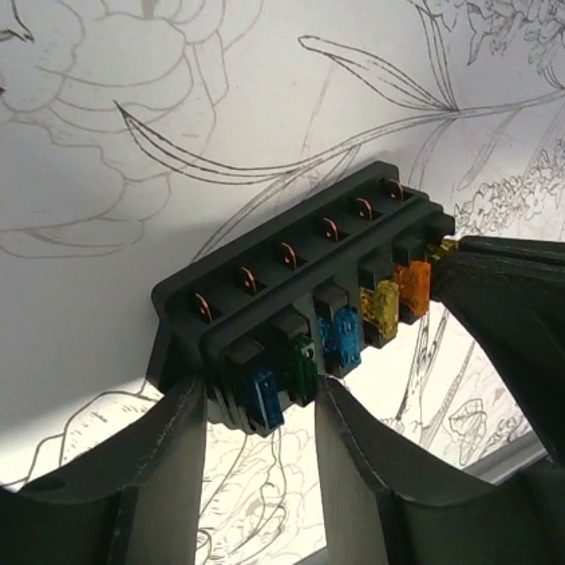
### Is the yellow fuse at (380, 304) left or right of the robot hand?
For the yellow fuse at (380, 304), it's right.

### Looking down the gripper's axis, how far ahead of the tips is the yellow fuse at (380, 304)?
2.1 centimeters forward.

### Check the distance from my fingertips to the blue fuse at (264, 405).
My estimate: 1.6 centimeters.

